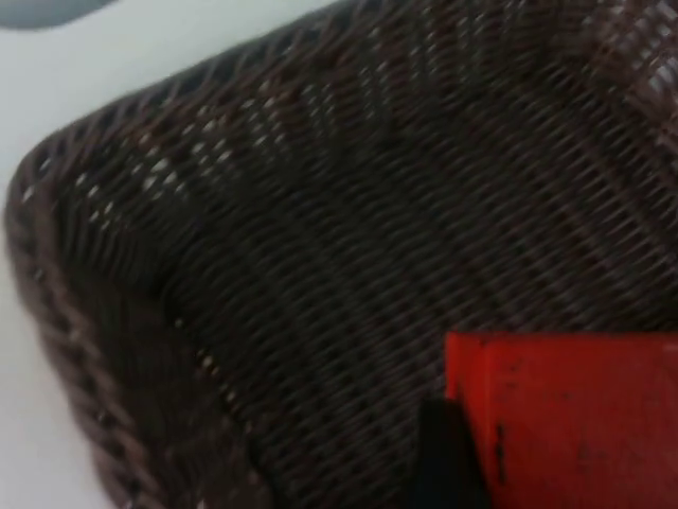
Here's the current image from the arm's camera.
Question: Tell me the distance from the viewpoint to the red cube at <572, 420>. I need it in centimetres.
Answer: 9.1 centimeters.

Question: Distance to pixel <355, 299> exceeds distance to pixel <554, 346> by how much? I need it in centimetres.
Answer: 16.8 centimeters.

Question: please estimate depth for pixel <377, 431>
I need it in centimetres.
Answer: 24.8 centimeters.

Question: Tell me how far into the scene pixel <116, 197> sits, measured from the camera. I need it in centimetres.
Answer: 23.1 centimeters.

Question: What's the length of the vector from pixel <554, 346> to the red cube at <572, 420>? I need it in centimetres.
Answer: 1.0 centimeters.

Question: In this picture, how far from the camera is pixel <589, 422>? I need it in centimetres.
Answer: 9.0 centimeters.

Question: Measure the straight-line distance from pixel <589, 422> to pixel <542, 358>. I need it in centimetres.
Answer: 1.0 centimeters.

